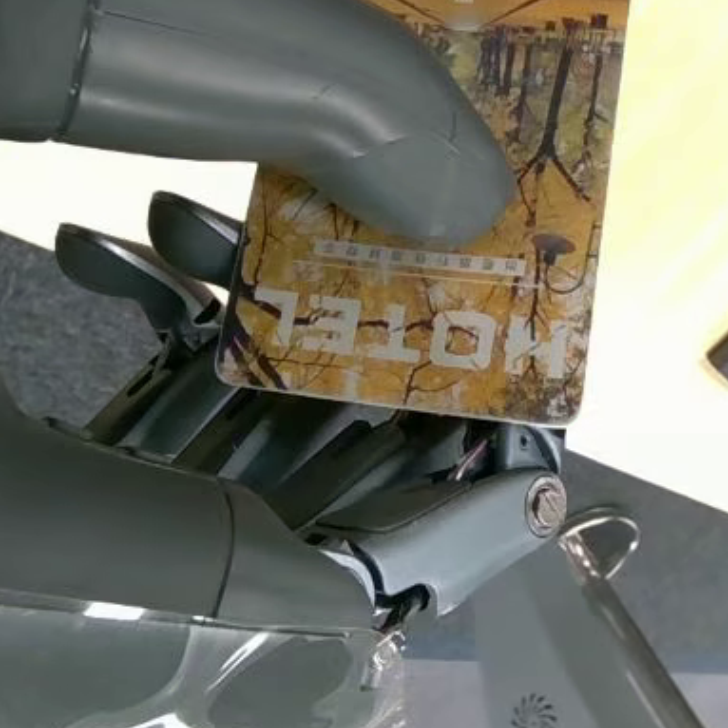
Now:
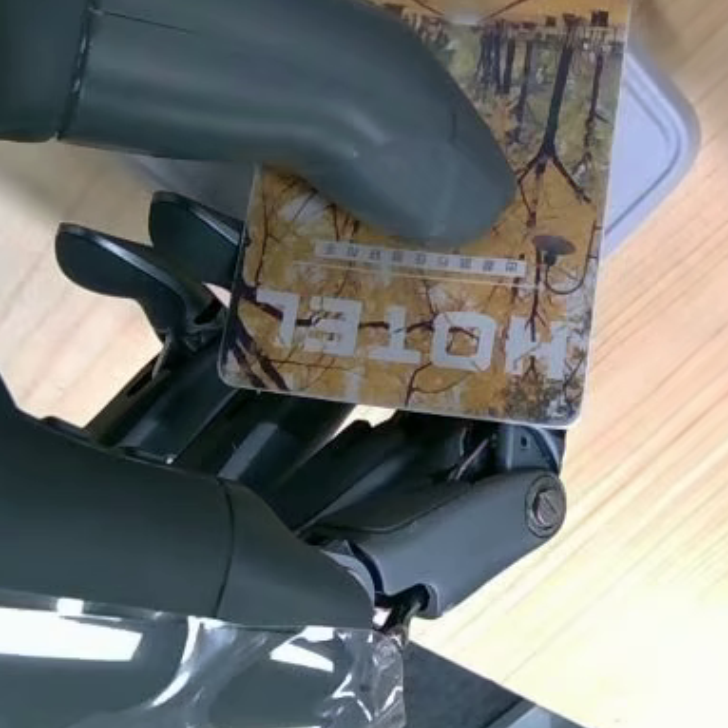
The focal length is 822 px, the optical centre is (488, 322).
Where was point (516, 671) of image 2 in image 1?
hidden
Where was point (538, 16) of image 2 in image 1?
moved
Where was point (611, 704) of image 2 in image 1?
hidden
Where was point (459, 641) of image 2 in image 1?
hidden
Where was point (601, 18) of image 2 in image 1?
moved
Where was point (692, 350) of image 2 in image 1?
hidden
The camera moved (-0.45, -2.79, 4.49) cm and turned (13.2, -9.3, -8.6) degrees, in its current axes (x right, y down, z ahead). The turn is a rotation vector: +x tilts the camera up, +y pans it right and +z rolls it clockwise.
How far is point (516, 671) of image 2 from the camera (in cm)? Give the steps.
Same point in image 1: hidden, so can't triangulate
Depth ≈ 27.9 cm
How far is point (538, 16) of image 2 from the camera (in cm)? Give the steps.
Same point in image 1: it moved, so can't triangulate
Depth ≈ 12.6 cm
